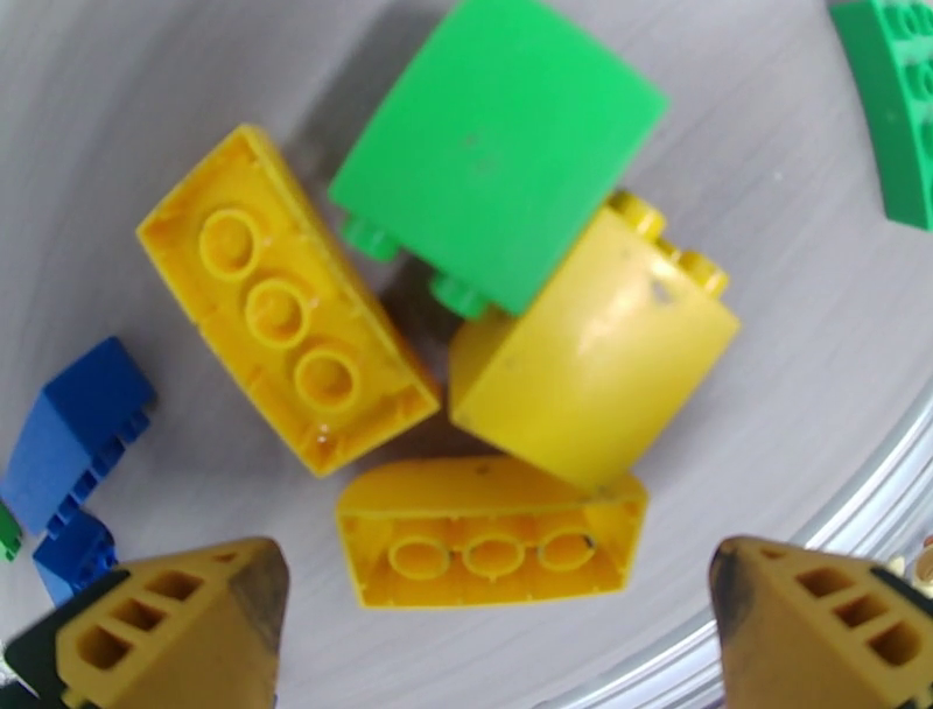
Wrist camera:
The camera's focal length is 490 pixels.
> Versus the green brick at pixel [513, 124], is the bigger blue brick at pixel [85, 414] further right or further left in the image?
Left
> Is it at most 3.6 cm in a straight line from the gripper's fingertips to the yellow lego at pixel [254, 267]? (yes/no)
No
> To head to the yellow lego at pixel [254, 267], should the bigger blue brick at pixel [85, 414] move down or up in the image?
Up
